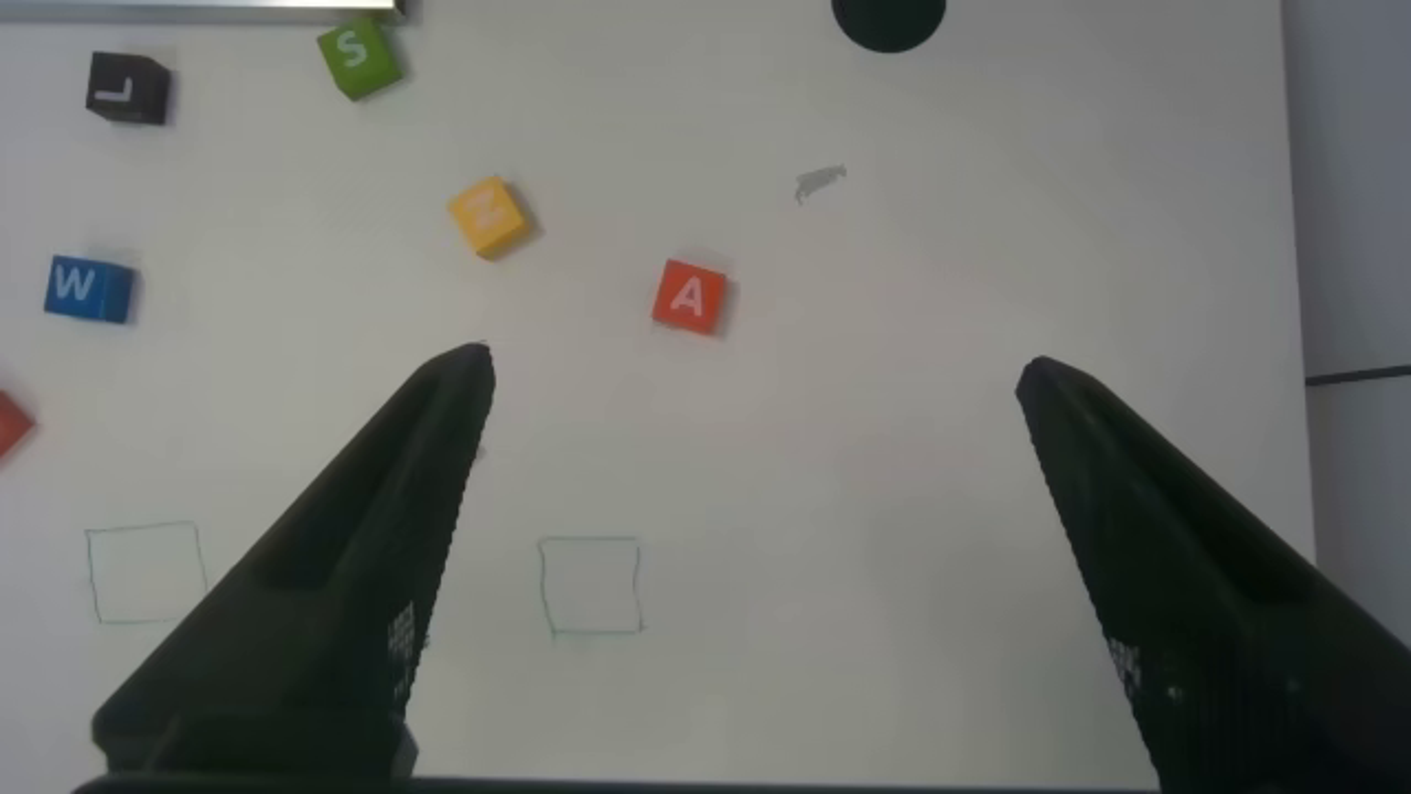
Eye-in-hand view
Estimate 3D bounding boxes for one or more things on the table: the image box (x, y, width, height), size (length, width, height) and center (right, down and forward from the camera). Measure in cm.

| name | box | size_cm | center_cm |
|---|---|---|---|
| blue letter cube | [44, 256, 90, 68] | [3.2, 2.9, 1.6] | [-31.1, -5.4, 35.9] |
| black letter cube | [86, 53, 84, 73] | [3.2, 3.0, 1.7] | [-29.3, -15.6, 36.3] |

